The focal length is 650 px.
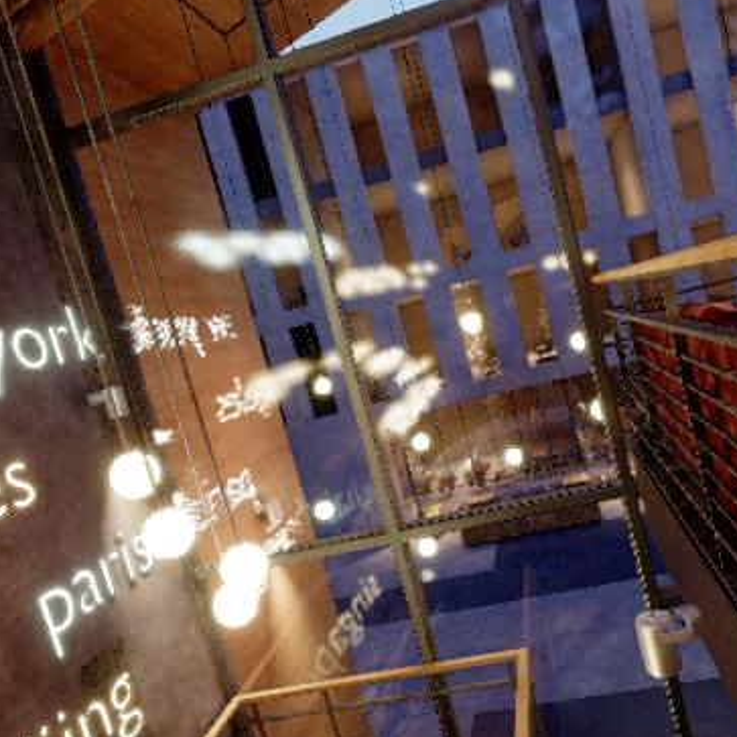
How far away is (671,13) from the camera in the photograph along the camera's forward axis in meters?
24.2

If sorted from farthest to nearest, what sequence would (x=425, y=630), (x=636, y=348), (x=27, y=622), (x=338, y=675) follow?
(x=338, y=675) → (x=425, y=630) → (x=27, y=622) → (x=636, y=348)

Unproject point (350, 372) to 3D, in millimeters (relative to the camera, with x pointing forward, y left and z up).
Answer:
(5512, 123, -44)

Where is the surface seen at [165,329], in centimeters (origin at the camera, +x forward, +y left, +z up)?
(684, 200, 37)

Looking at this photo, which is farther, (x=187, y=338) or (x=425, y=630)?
(x=187, y=338)

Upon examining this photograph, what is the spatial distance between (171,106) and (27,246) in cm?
161

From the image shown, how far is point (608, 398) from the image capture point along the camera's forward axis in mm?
5004

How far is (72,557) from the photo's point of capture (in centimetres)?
492

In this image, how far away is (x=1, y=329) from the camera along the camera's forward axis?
4.85m

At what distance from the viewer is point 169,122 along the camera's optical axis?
806cm

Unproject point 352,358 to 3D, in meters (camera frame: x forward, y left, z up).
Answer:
(5.51, 0.11, 0.07)

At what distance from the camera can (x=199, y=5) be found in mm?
6860

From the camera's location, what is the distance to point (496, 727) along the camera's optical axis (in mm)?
10330

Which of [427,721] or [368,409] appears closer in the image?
[368,409]

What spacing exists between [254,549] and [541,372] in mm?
19910

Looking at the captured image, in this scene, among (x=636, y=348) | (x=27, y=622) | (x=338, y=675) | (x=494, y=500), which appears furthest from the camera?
(x=494, y=500)

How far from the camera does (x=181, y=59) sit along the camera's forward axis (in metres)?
7.54

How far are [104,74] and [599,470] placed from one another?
1947 cm

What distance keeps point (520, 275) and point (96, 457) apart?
2492 cm

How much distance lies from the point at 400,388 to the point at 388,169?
7.55 metres

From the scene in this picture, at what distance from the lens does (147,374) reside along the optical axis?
6.35m

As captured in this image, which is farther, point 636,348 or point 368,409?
point 368,409

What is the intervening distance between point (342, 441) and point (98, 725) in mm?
18968
